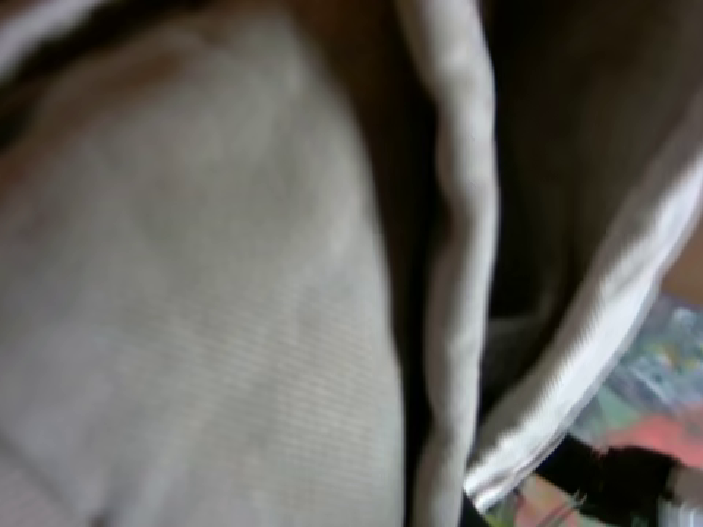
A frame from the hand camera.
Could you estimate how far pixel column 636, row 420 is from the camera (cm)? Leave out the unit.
107.7
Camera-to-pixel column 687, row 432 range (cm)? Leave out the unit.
102.2
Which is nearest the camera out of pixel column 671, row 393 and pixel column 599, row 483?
pixel column 599, row 483
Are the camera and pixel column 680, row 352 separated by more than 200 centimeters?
no
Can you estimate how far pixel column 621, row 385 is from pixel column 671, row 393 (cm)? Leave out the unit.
10.0
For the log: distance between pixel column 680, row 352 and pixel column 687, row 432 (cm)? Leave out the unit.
19.1
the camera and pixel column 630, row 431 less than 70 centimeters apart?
no
